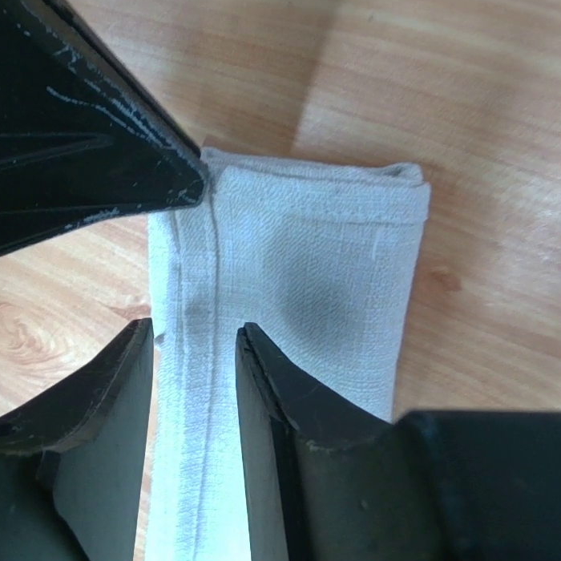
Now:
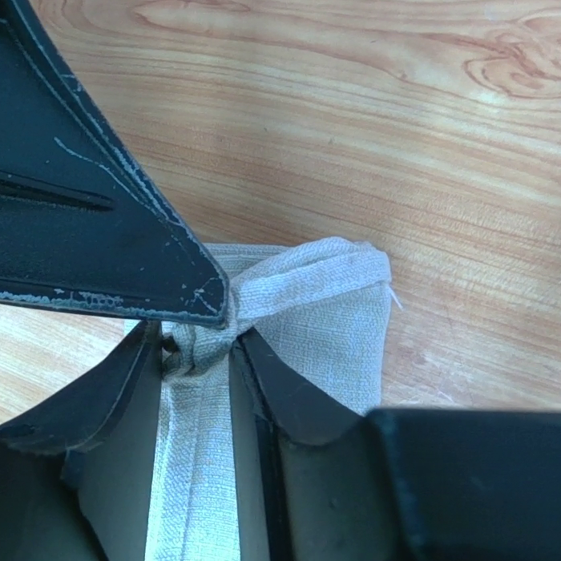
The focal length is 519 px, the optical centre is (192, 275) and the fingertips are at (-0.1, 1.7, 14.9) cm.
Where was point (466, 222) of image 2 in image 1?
[535, 126]
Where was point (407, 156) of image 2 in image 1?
[468, 37]
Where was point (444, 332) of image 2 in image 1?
[487, 258]
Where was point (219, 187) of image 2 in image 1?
[236, 81]
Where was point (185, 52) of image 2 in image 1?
out of view
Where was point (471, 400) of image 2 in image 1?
[509, 332]
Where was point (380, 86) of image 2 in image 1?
out of view
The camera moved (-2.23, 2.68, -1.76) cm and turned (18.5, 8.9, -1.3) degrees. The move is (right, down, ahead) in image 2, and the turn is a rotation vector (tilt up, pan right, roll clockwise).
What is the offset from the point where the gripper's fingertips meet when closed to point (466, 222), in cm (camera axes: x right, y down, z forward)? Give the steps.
Same point in image 1: (535, 126)
Lens distortion: small
Without the rotation = (535, 126) rotated by (-18.5, -8.9, 1.3) degrees = (421, 309)
Parallax in y = 309 − 222 = 87 px
Pixels from centre = 309 − 275 = 34 px
Depth = (focal length × move down − pixels from centre × move ahead) / parallax = (519 × 2.68 − 34 × (-1.76)) / 87 = (1390.92 − (-59.84)) / 87 = 1450.76 / 87 = 16.7 cm
Right of the camera = (x − centre x) × depth / focal length = (466 − 192) × 16.7 / 519 = 8.8 cm
Down from the camera = (y − centre y) × depth / focal length = (222 − 275) × 16.7 / 519 = -1.7 cm
Offset = (right, down, depth) − fingertips = (8.8, -1.7, 16.7) − (-0.1, 1.7, 14.9) = (8.9, -3.4, 1.8) cm
Is that point where the fingertips would close? no
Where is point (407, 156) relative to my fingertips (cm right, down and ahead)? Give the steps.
Same point in image 1: (468, 37)
Lens distortion: small
Without the rotation = (468, 37) rotated by (-18.5, -8.9, 1.3) degrees = (357, 232)
Parallax in y = 232 − 156 = 76 px
Pixels from centre = 232 − 275 = -43 px
Depth = (focal length × move down − pixels from centre × move ahead) / parallax = (519 × 2.68 − (-43) × (-1.76)) / 76 = (1390.92 − 75.68) / 76 = 1315.24 / 76 = 17.3 cm
Right of the camera = (x − centre x) × depth / focal length = (407 − 192) × 17.3 / 519 = 7.2 cm
Down from the camera = (y − centre y) × depth / focal length = (156 − 275) × 17.3 / 519 = -4.0 cm
Offset = (right, down, depth) − fingertips = (7.2, -4.0, 17.3) − (-0.1, 1.7, 14.9) = (7.3, -5.7, 2.4) cm
Is that point where the fingertips would close? no
